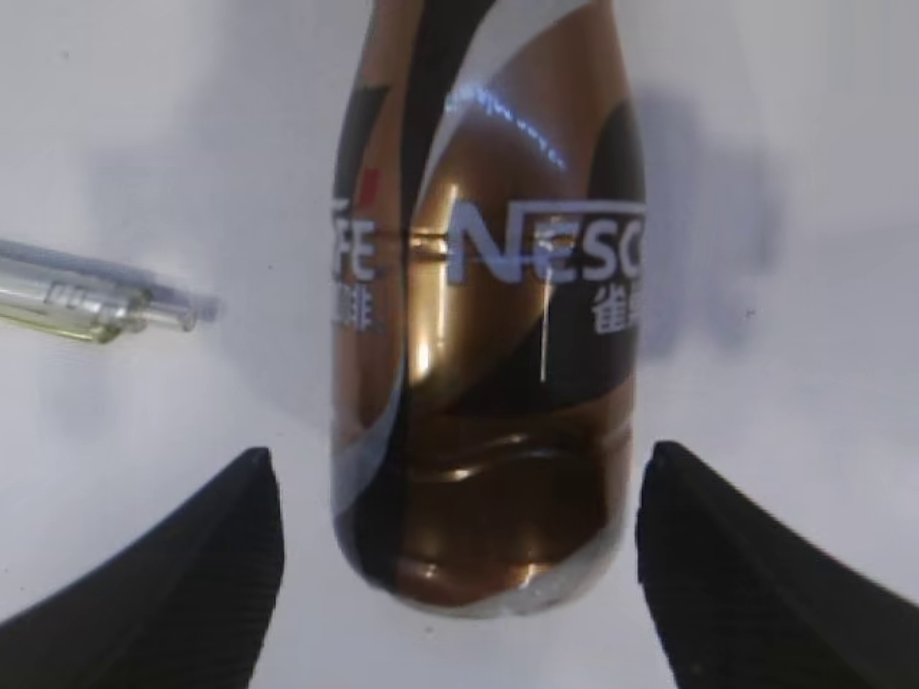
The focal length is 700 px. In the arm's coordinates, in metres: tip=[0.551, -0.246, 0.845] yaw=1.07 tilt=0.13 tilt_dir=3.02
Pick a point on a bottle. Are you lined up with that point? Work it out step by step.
Bottle: pixel (490, 211)
Going straight down, the gripper lands at: (455, 464)
Error right in the picture ≈ 0.005 m
Error up in the picture ≈ 0.044 m
Picture right, in the arm's axes = (cos(yaw), sin(yaw)) = (cos(1.07), sin(1.07)) = (0.480, 0.877)
Picture up, in the arm's axes = (-sin(yaw), cos(yaw)) = (-0.877, 0.480)
Move = error right * picture right + error up * picture up = 0.005 * (0.480, 0.877) + 0.044 * (-0.877, 0.480) = (-0.036, 0.026) m
Goal = tip + move = (0.551, -0.246) + (-0.036, 0.026) = (0.515, -0.220) m
Distance to move = sqrt((-0.036)^2 + 0.026^2) = 0.044 m
Lined up (within 0.02 m)? 0.044 >= 0.02, so no
